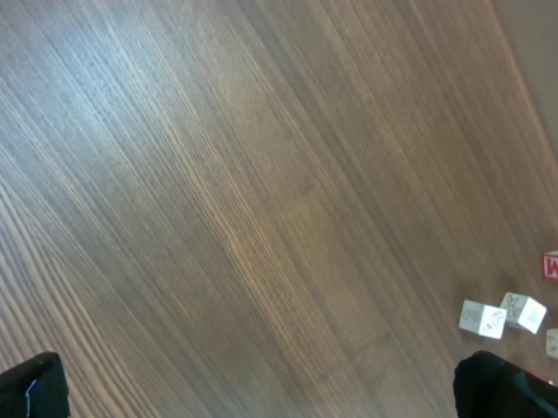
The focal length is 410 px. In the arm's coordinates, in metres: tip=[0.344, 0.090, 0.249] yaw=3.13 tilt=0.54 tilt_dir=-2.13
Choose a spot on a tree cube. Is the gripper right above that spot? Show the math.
Tree cube: pixel (483, 317)
Where the gripper would land: (174, 267)
Error right in the image ~ 0.300 m
Error up in the image ~ -0.054 m
Image right, in the arm's axes = (cos(yaw), sin(yaw)) = (cos(3.13), sin(3.13)) = (-1.000, 0.012)
Image up, in the arm's axes = (-sin(yaw), cos(yaw)) = (-0.012, -1.000)
Move = error right * image right + error up * image up = 0.300 * (-1.000, 0.012) + (-0.054) * (-0.012, -1.000) = (-0.299, 0.058) m
New position = tip + move = (0.344, 0.090) + (-0.299, 0.058) = (0.045, 0.148) m
Length of the move = sqrt((-0.299)**2 + 0.058**2) = 0.305 m
Lined up (within 0.02 m)? 0.305 >= 0.02, so no
